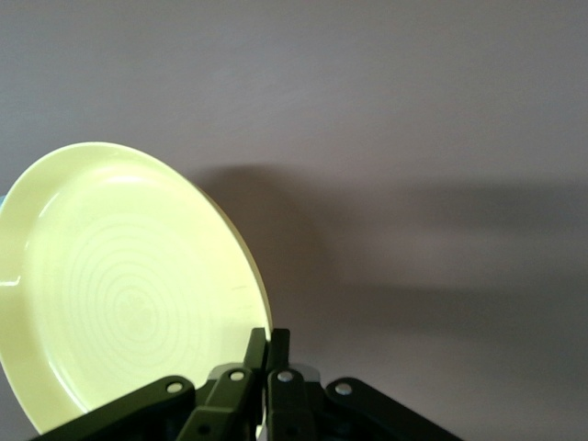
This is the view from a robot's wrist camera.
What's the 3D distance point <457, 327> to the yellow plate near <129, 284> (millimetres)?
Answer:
~220 mm.
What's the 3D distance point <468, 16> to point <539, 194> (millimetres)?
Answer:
~119 mm.
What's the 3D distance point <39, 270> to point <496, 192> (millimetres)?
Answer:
~287 mm.
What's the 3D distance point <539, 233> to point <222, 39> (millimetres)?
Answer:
~252 mm.
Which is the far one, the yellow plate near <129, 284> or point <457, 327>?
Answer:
Point <457, 327>.
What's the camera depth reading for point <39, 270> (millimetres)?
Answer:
~208 mm.
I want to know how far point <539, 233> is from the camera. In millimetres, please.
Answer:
~228 mm.
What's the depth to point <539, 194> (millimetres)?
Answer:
~223 mm.
